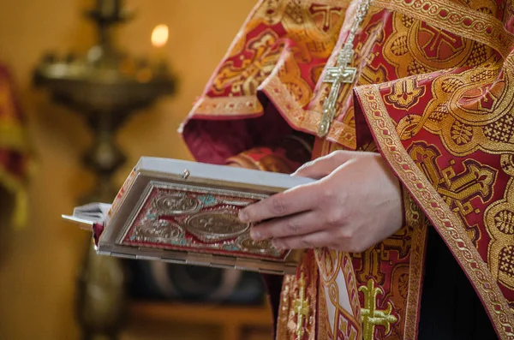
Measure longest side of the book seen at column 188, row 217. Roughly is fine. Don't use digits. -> Twenty-five centimetres.
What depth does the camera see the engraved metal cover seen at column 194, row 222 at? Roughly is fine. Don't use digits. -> One hundred twenty-seven centimetres.
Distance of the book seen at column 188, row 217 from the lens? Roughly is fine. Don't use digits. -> One hundred twenty-six centimetres.
